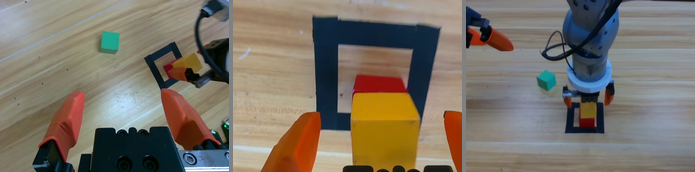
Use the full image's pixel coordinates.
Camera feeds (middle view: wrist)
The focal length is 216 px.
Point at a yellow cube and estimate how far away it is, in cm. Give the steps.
Pixel: (385, 129)
Edges: (350, 132), (419, 132)
Apparent span = 419 - 350 = 69 px
True span: about 3.7 cm
Distance = focal length * true span / apparent span = 216 * 3.7 / 69 = 11.6 cm
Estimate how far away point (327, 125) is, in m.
0.211
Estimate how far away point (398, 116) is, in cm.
11.7
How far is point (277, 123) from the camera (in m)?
0.209
